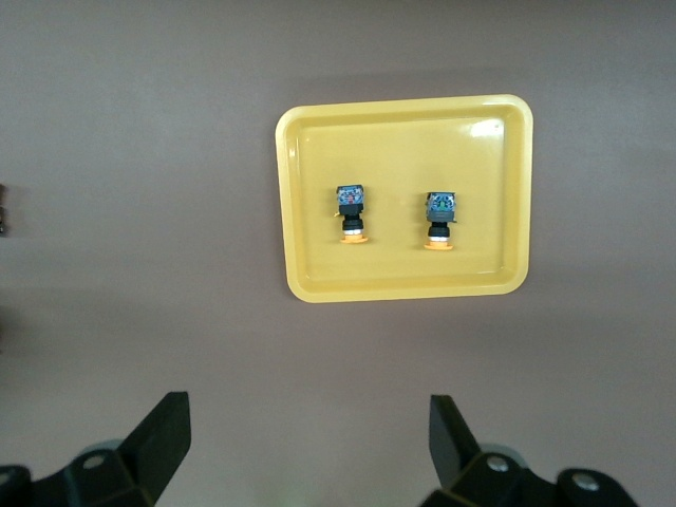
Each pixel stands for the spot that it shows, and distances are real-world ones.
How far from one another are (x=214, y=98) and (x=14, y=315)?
451 millimetres

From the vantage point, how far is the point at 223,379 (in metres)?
0.629

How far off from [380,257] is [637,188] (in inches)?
14.41

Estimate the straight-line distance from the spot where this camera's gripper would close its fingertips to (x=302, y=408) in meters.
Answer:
0.507

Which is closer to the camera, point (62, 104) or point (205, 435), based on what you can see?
point (62, 104)

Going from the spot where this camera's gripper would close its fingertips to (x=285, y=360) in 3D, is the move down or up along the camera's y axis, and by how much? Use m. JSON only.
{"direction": "down", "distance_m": 0.101}

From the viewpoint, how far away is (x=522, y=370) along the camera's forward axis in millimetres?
614

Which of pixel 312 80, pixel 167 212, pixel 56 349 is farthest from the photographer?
pixel 56 349

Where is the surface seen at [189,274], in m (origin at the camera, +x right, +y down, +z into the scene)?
(-0.222, 0.028, 0.598)

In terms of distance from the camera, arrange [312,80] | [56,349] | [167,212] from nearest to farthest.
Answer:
[312,80] → [167,212] → [56,349]

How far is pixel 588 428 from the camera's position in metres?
0.630

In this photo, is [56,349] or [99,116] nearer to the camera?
[99,116]

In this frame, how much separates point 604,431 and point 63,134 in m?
0.913

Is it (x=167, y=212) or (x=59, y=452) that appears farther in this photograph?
(x=59, y=452)

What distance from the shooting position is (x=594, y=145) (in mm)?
549

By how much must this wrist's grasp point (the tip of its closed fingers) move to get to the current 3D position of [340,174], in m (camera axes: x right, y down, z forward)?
(0.011, -0.171, 0.404)

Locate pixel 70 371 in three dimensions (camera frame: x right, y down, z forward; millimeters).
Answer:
(-423, 182, 633)

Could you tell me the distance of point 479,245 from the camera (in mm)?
584

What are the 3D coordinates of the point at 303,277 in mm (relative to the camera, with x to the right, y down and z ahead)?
(-53, 32, 590)

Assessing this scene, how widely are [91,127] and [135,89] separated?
0.273 ft

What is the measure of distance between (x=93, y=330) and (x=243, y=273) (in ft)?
0.828

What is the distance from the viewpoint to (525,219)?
55.3cm

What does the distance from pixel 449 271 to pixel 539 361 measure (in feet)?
0.646

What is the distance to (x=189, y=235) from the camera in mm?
587

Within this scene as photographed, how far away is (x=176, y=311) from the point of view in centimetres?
61.0

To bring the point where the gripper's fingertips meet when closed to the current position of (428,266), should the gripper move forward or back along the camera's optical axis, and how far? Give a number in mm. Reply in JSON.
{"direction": "forward", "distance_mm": 427}

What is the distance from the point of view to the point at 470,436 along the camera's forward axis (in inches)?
4.68
